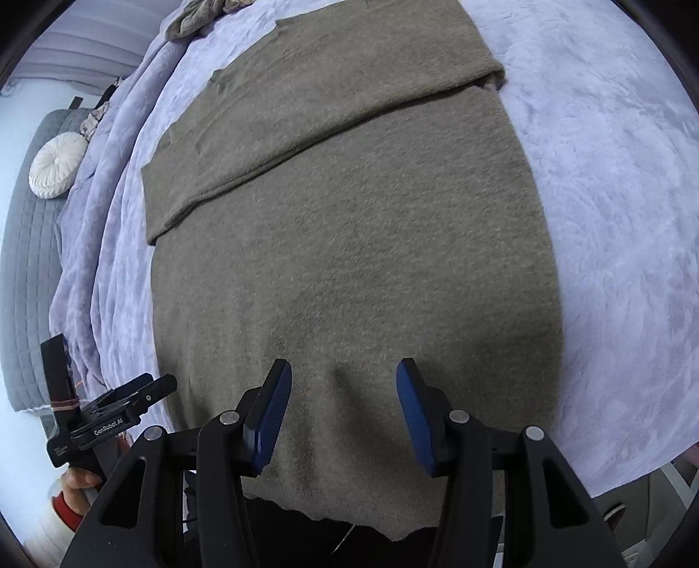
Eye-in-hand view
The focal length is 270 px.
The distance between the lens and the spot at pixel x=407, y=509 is 13.7 centimetres.
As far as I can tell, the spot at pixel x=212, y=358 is 22.2 centimetres from the camera.
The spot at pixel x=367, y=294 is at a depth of 15.4 centimetres.
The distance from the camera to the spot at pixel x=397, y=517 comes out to 14.0 centimetres.
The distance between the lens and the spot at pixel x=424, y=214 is 14.1 centimetres.
